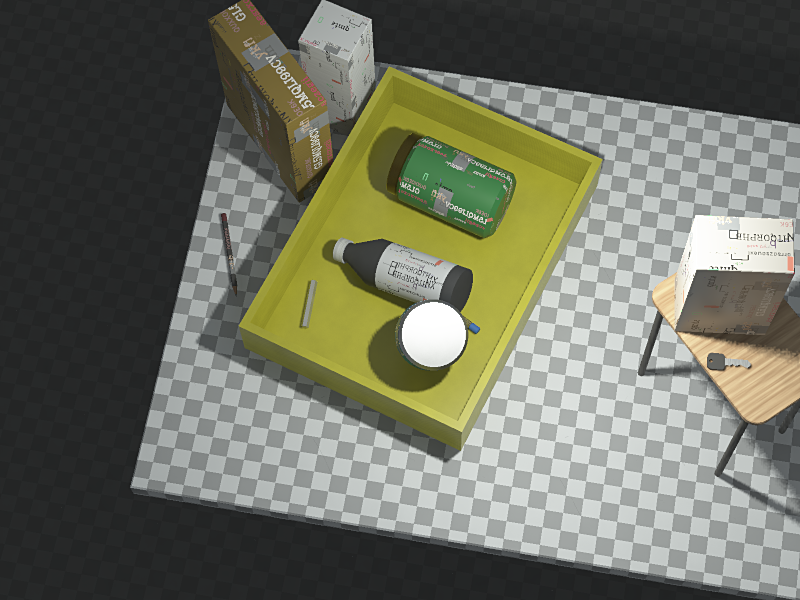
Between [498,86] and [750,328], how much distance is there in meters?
0.576

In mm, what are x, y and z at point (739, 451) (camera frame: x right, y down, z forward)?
(411, 183, 2110)

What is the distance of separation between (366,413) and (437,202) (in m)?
0.277

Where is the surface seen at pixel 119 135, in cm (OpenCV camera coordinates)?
(-49.2, -28.9, 305.6)

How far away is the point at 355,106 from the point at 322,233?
0.167m

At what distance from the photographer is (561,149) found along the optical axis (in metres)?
2.186

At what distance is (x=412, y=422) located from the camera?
2.108 m

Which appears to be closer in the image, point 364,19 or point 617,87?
point 364,19

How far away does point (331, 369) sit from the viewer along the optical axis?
2.079 metres

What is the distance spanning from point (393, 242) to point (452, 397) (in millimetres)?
206

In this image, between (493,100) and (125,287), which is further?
(125,287)

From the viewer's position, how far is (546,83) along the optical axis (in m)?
3.081

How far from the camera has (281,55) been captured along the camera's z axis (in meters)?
2.083

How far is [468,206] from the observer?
215.3 cm

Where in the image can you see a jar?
(451,184)

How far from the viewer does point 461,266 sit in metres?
2.129

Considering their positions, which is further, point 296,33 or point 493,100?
point 296,33

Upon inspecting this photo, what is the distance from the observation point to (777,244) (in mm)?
1762
